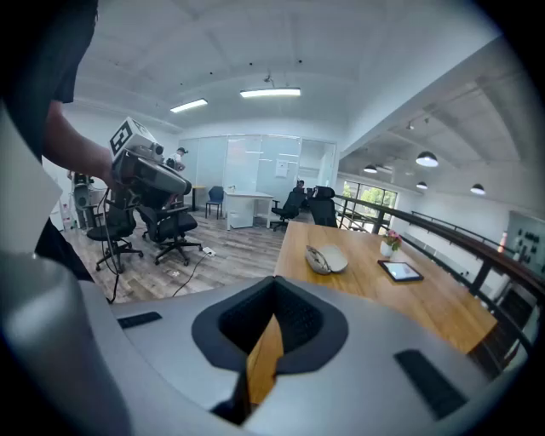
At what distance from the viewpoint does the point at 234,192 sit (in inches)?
103.89

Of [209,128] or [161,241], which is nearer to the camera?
[161,241]

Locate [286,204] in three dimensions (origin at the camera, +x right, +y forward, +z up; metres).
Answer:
(0.307, 3.161, 0.260)

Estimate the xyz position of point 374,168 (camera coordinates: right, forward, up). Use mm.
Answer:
(3855, 4055, 1817)

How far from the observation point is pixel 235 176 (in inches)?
142.36

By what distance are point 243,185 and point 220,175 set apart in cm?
85.5

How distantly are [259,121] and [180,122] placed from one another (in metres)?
3.04

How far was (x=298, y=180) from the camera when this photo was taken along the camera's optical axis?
3.42 meters

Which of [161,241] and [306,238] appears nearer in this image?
[306,238]

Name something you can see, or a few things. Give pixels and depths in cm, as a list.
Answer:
- case [331, 259]: 47.4 cm

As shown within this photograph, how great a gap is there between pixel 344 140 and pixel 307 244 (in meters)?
3.35

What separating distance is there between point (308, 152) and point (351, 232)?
303.4 cm

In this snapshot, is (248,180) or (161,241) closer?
(161,241)

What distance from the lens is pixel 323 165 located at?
323.9 cm

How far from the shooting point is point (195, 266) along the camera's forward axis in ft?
4.42

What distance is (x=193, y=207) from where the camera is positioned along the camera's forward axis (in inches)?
142.67

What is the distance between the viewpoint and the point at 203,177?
12.398ft

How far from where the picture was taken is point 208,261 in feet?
4.82
